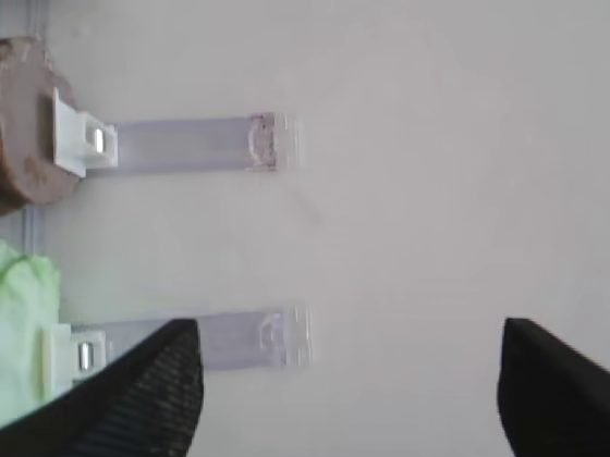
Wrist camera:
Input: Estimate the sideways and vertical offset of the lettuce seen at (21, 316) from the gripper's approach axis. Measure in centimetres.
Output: left: 15.9 centimetres / down: 6.0 centimetres
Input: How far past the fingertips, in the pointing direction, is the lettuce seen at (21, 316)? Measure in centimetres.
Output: 12.6 centimetres
